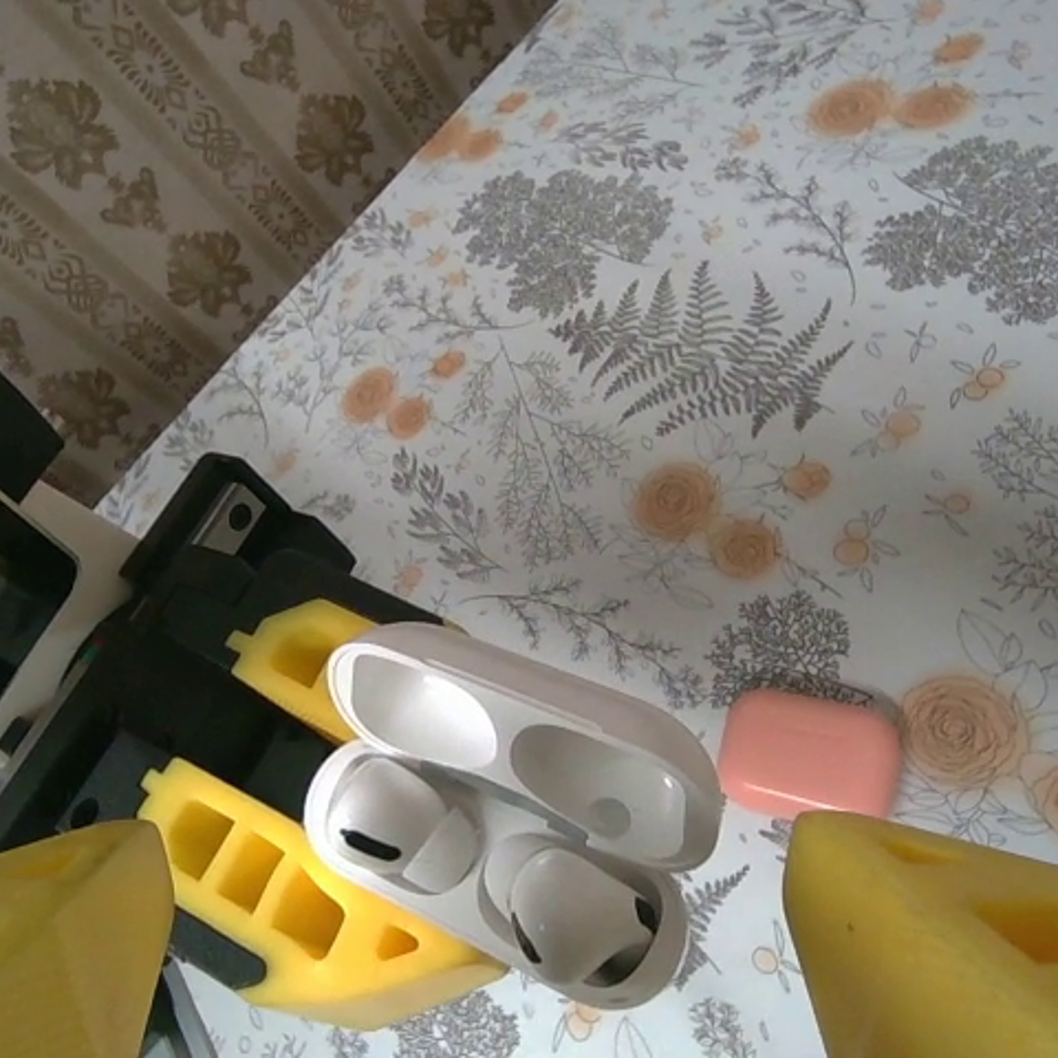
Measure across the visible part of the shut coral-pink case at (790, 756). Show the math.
True size ≈ 5.8 cm
Endpoints: (723, 744), (898, 775)
Size in the image = √((898 - 723)² + (775 - 744)²) = 178 px
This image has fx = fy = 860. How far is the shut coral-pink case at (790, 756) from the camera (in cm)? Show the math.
Distance from the camera = focal length × true size / size in the image = 860 × 5.8 / 178 = 28.0 cm
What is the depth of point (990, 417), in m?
0.34
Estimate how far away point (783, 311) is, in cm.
41.0
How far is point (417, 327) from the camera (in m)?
0.54
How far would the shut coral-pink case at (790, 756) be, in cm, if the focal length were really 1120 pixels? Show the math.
Distance from the camera = focal length × true size / size in the image = 1120 × 5.8 / 178 = 36.5 cm
